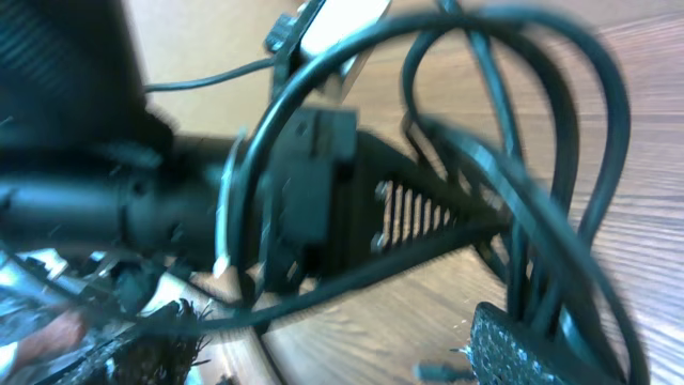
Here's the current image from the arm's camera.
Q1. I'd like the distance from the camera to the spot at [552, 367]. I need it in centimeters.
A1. 6.1 cm.

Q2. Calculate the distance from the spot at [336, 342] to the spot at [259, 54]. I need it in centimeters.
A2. Somewhere around 74.2 cm.

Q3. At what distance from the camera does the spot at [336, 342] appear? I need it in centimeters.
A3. The camera is 48.0 cm from the spot at [336, 342].

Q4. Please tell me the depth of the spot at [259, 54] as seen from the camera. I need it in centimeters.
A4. I'd estimate 90.9 cm.

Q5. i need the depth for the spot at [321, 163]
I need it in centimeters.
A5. The depth is 11.3 cm.

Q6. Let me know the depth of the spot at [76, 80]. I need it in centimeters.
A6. Depth: 10.0 cm.

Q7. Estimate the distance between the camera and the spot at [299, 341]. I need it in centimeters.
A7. Roughly 52.4 cm from the viewpoint.

